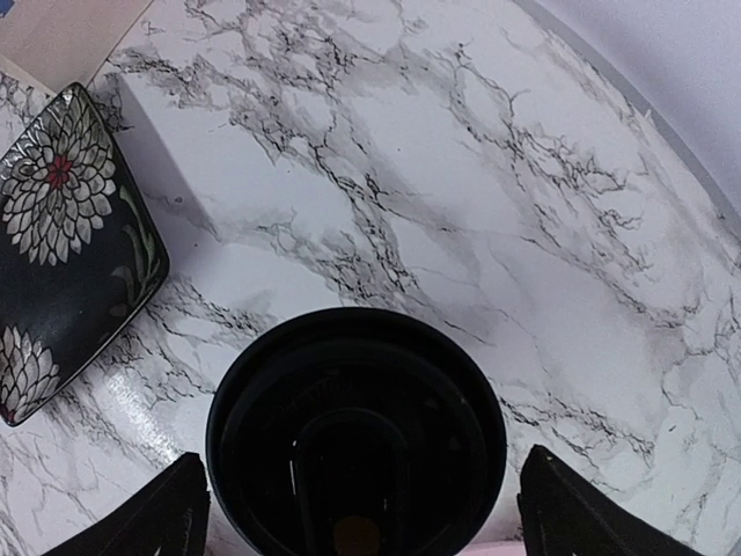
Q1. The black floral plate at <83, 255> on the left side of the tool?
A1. Yes.

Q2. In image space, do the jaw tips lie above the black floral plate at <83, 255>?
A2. No.

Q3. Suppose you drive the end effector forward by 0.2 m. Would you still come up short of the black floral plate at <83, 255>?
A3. No.

